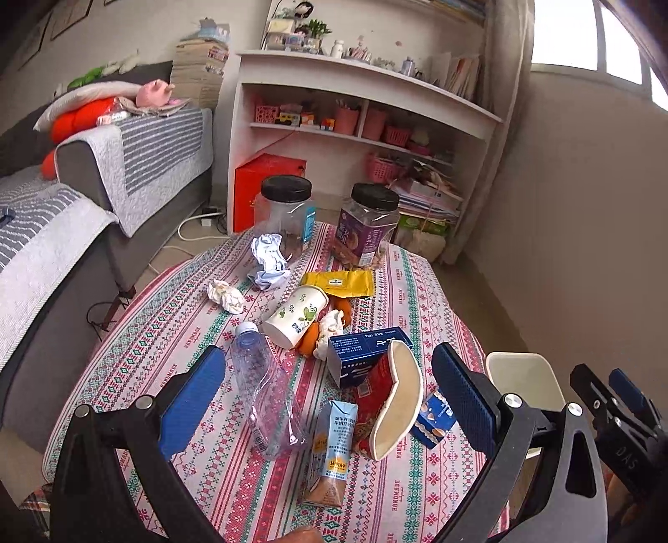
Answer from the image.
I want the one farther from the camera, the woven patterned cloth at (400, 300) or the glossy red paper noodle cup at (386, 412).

That would be the woven patterned cloth.

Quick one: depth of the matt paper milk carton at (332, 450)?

That's 205mm.

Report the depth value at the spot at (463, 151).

Its depth is about 975mm.

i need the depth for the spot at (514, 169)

The depth is 799mm.

